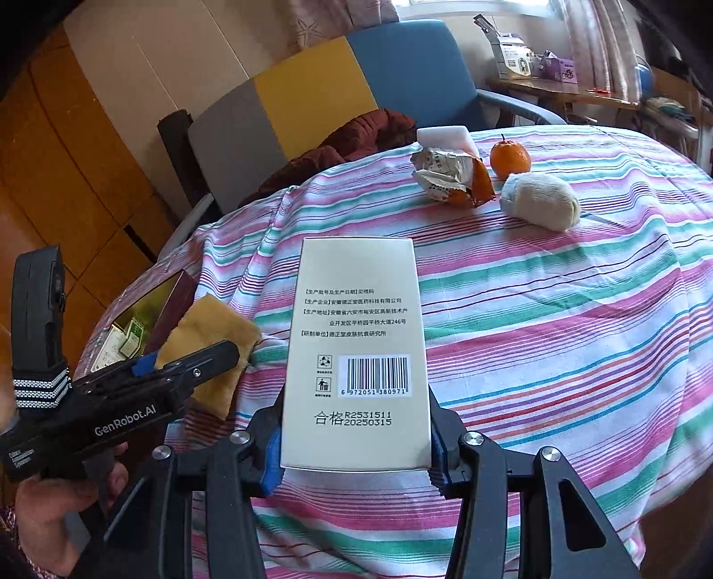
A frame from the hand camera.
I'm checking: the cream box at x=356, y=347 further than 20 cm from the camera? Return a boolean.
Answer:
false
